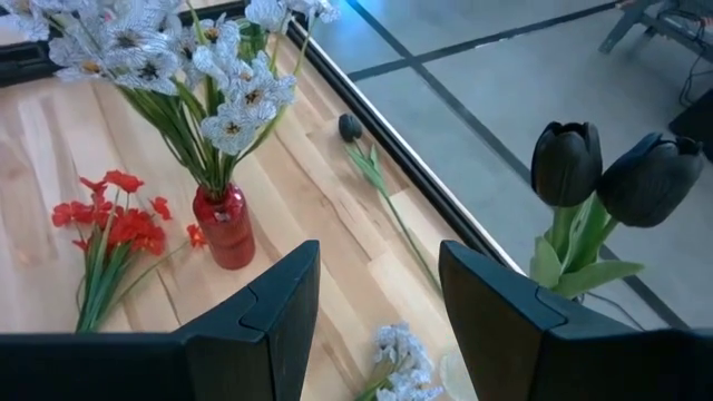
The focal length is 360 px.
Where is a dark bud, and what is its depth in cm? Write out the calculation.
Pixel: (351, 127)
Edge pixels: (343, 113), (356, 139)
Size in pixels = sqrt((356 - 343)**2 + (139 - 113)**2) = 29 px
True size ~ 4.6 cm
Depth = focal length * true size / size in pixels = 360 * 4.6 / 29 = 57.1 cm
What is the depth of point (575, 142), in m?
0.182
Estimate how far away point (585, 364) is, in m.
0.052
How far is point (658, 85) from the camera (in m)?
2.267
